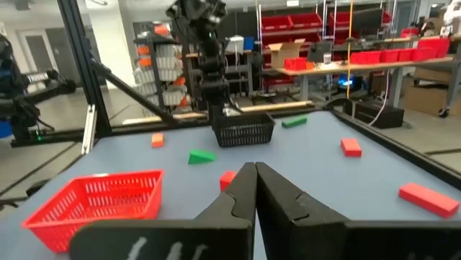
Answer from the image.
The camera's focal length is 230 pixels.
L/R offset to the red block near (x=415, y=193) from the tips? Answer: right by 249 mm
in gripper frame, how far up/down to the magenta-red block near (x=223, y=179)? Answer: down by 153 mm
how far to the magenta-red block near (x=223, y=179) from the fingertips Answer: 281 mm
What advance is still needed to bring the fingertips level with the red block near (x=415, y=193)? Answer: 179 mm
